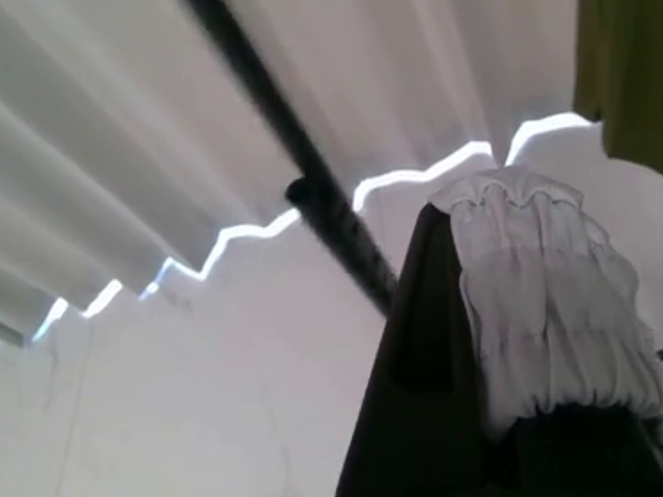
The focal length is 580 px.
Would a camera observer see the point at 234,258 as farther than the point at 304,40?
Yes

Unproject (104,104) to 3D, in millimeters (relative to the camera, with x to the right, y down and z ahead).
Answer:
(-426, -276, 1162)

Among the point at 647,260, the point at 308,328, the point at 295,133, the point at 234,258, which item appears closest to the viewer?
the point at 295,133

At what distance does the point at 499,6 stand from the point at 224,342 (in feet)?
3.022

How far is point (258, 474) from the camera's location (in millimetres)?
1147

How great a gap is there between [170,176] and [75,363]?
1.789ft

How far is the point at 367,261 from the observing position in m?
0.506

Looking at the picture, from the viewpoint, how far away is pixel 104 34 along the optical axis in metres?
1.039

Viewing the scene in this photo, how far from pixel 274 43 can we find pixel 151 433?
2.789ft

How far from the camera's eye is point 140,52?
42.20 inches

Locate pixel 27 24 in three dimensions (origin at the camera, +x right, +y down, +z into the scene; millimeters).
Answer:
(-494, -371, 1013)

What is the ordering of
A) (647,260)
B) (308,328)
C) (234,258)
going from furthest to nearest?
1. (234,258)
2. (308,328)
3. (647,260)

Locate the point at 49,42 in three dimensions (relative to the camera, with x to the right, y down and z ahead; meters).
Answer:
(-0.474, -0.352, 1.042)

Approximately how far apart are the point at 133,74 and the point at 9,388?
35.99 inches

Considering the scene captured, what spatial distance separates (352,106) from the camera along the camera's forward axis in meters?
1.227

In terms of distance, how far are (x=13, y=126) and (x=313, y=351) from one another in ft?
2.313

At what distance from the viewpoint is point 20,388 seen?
155.2 cm

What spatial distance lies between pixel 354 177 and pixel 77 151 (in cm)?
58.0

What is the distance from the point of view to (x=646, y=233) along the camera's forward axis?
105.5 centimetres

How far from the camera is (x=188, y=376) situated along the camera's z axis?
1350 mm

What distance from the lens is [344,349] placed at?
1.212 meters

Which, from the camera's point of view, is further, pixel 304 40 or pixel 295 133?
pixel 304 40

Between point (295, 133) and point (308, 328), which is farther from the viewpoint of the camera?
point (308, 328)
